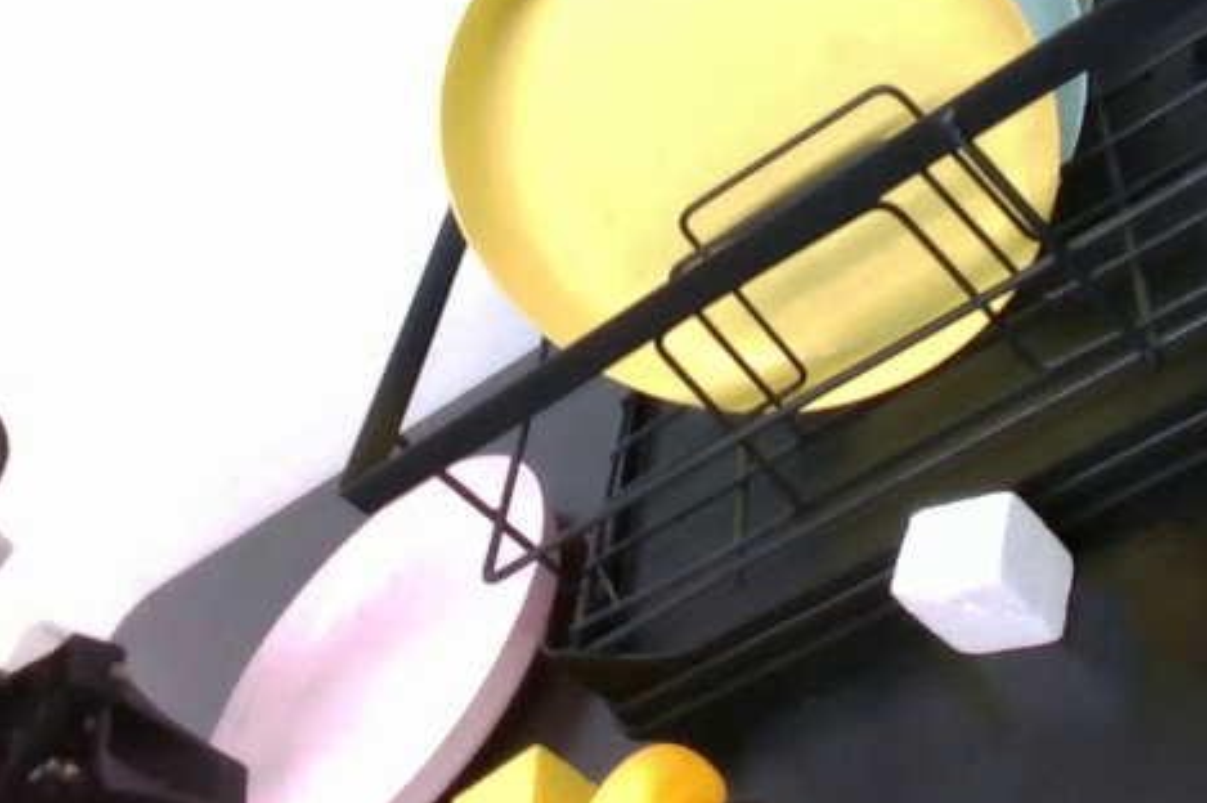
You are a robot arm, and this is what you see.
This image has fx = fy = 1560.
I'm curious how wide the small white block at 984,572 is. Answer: 53 millimeters
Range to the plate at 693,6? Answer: 473 millimeters
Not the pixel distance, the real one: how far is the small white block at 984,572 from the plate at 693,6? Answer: 189 millimeters
